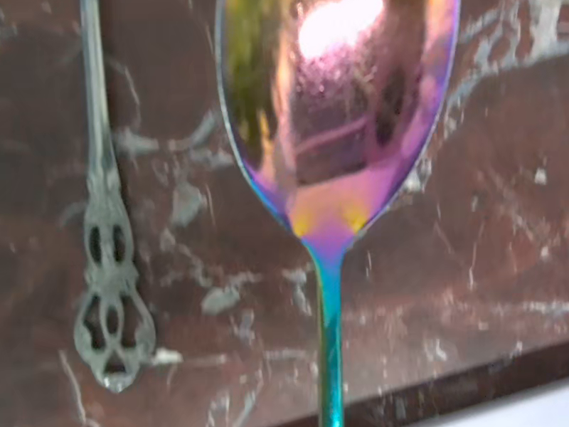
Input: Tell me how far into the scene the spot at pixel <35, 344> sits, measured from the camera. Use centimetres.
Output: Around 16.4 centimetres
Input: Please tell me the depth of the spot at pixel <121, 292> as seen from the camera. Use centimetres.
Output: Around 16.2 centimetres
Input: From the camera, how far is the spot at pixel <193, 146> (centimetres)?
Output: Around 16.7 centimetres
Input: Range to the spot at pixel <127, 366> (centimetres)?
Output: Around 16.0 centimetres
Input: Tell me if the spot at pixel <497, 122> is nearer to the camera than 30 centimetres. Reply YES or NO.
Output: YES
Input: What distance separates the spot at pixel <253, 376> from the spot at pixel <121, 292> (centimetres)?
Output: Around 5.1 centimetres
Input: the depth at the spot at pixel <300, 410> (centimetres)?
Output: Around 16.3 centimetres
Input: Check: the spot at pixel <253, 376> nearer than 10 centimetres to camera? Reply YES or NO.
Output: NO
